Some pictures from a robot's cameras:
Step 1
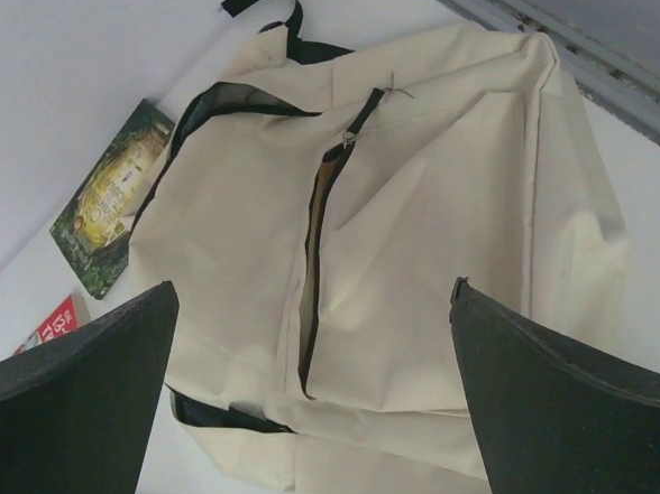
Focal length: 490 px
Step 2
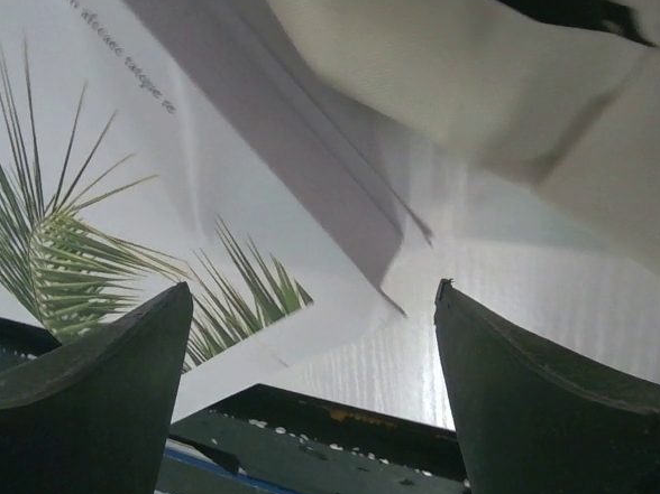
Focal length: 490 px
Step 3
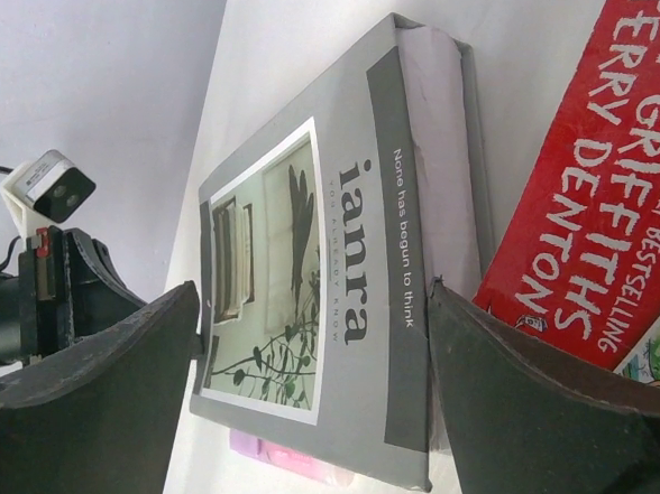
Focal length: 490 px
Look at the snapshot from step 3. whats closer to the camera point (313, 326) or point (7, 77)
point (313, 326)
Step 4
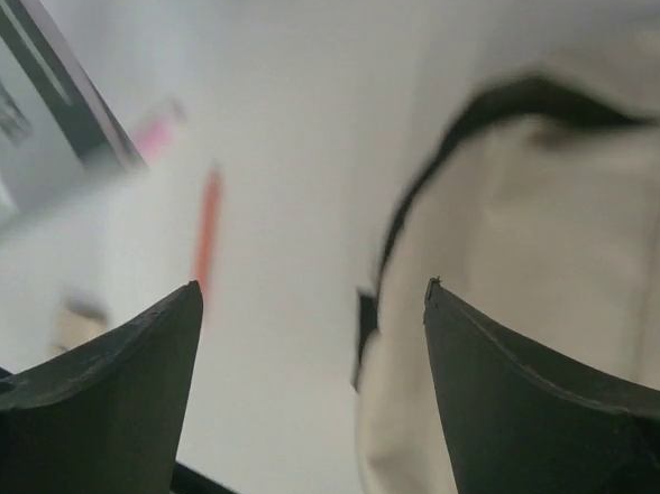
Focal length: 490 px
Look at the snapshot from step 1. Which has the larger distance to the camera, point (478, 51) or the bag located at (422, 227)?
point (478, 51)
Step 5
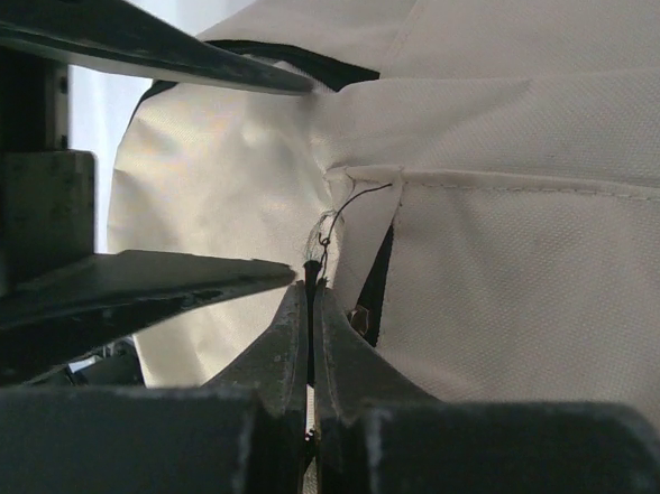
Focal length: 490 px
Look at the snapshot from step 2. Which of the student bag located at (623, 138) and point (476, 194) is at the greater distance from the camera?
point (476, 194)
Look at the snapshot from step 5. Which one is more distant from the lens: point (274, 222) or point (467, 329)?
point (274, 222)
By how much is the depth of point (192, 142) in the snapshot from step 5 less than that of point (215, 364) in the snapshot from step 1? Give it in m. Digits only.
0.174
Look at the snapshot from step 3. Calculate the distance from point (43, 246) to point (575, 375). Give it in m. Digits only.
0.326
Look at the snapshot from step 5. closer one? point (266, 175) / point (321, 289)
point (321, 289)
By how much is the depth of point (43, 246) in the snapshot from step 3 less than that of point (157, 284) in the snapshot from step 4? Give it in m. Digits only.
0.172
